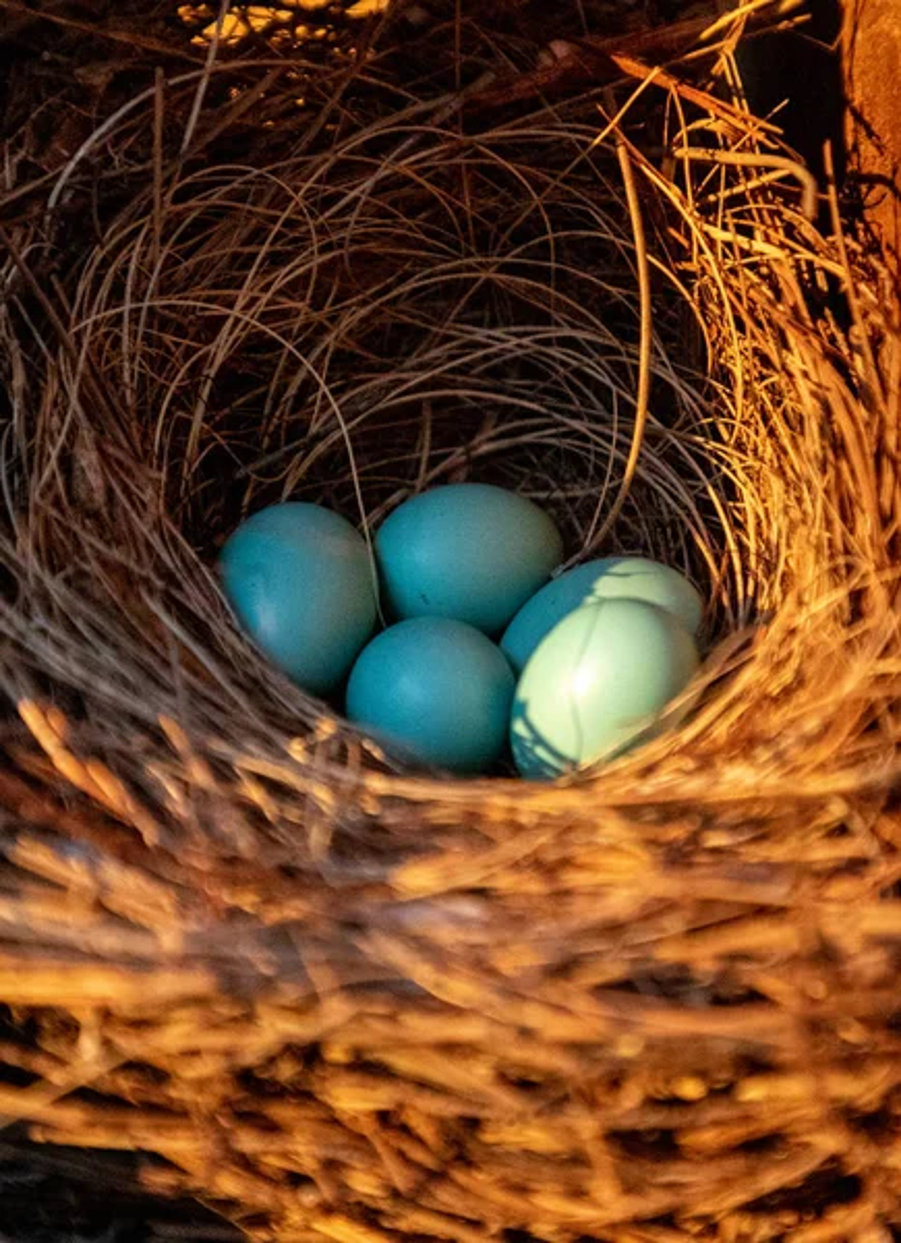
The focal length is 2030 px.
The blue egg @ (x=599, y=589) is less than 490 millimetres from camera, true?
yes

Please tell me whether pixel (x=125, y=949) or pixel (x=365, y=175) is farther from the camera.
pixel (x=365, y=175)

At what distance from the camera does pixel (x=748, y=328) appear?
226 millimetres

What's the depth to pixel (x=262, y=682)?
211 millimetres

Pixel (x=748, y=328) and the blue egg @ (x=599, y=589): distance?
35 millimetres

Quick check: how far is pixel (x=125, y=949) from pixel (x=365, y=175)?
106 millimetres

